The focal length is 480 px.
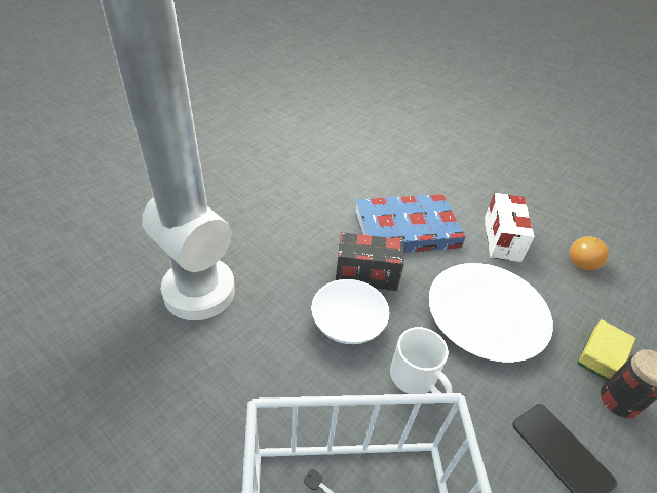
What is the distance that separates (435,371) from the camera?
0.710 m

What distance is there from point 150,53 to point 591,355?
0.786m

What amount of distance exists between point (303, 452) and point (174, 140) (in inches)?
17.98

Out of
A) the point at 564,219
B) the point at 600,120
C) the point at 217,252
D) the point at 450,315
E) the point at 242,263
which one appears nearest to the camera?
the point at 217,252

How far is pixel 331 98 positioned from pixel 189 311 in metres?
0.854

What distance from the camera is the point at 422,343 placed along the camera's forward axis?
0.778 metres

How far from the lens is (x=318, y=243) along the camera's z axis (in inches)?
38.54

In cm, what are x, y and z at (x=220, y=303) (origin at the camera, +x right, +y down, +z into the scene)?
(-18.6, 9.8, 82.0)

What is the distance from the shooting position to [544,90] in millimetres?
1536

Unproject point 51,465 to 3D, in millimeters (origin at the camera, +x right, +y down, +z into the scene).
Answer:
(-375, 297, 646)

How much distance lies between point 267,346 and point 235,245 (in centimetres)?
24.7

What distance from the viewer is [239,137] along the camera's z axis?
123.6 centimetres

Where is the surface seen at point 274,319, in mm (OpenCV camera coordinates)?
(-95, 129, 839)

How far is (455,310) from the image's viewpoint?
0.874 m

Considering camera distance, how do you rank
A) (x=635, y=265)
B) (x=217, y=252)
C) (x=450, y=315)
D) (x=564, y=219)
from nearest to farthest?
(x=217, y=252) < (x=450, y=315) < (x=635, y=265) < (x=564, y=219)

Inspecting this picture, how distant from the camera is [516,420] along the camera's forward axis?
0.727 meters

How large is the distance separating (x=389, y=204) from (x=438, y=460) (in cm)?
53.2

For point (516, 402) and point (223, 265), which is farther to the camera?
point (223, 265)

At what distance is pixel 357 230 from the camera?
101.5cm

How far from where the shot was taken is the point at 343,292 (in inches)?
34.24

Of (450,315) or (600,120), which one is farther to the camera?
(600,120)

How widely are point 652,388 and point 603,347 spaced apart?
0.121 metres

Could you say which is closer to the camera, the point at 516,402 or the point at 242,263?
the point at 516,402
